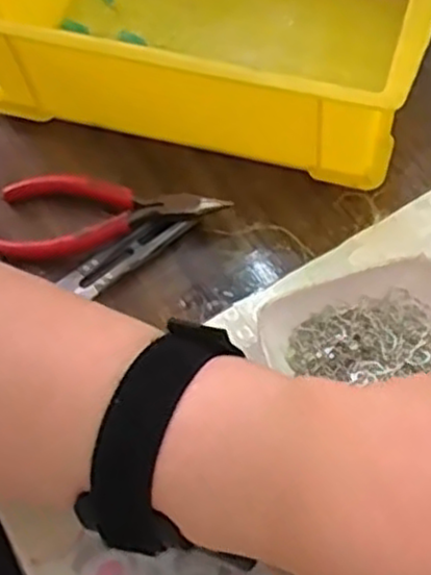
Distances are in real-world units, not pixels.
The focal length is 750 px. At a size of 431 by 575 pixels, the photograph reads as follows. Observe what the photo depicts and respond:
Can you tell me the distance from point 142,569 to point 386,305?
0.529 ft

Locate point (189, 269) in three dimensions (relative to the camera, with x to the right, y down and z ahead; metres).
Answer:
(-0.012, -0.010, 0.392)

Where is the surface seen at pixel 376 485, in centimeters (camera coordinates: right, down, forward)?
(4.8, 5.9, 21.9)

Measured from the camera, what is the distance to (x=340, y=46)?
46.1cm

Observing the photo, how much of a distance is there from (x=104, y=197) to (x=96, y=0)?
0.167m

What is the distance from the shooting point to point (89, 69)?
1.295 ft

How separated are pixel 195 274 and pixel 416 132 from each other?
0.154 m

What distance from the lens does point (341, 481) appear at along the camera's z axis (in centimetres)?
22.2

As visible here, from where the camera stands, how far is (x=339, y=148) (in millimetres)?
384

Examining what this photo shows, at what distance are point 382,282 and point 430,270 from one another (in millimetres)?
24

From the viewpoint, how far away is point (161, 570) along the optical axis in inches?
12.46

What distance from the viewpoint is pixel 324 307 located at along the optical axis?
35.6 cm

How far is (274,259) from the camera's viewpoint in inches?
15.28

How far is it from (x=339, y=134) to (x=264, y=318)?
0.104 metres

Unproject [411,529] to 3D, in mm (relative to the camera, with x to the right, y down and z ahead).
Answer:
(57, 70, 213)

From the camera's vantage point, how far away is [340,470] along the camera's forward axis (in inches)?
8.78

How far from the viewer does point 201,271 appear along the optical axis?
0.390m
